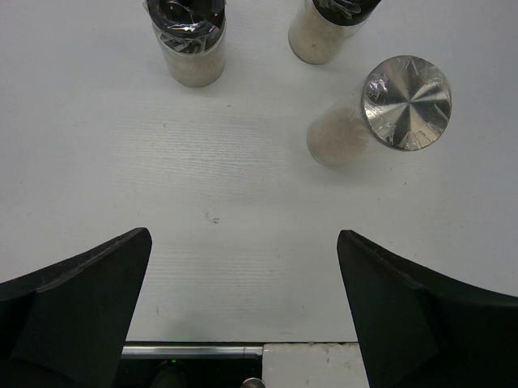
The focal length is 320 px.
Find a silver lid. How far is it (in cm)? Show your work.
Position in the image: (407, 94)
Edges: (406, 56), (406, 149)
Apparent span = 149 − 56 = 93 px
Real span ≈ 6.5 cm
Depth = focal length × real span / apparent span = 320 × 6.5 / 93 = 22.4 cm
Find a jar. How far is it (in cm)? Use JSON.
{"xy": [188, 26], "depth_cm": 24.0}
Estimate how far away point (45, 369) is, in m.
0.075
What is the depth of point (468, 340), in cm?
6.1
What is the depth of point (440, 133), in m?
0.222
